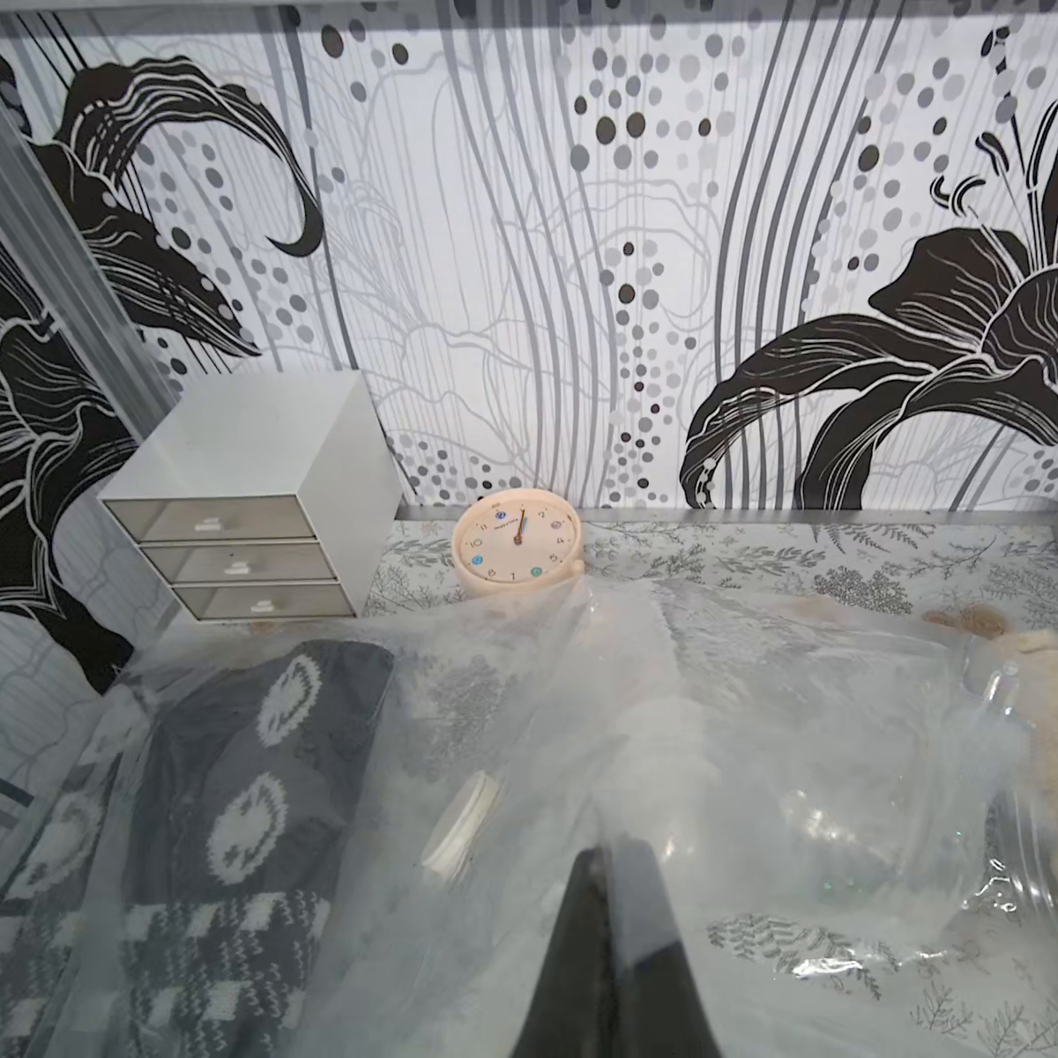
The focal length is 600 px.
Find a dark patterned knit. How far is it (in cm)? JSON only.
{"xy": [244, 778], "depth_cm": 41.3}
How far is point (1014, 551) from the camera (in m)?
0.576
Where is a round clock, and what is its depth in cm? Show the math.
Location: (517, 548)
Edges: (451, 550), (583, 535)
Apparent size = sqrt((583 - 451)^2 + (550 - 535)^2) = 133 px
Physical size: about 12.5 cm
Depth = focal length * physical size / apparent size = 600 * 12.5 / 133 = 56.4 cm
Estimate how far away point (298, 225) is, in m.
0.486
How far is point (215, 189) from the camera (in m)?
0.470
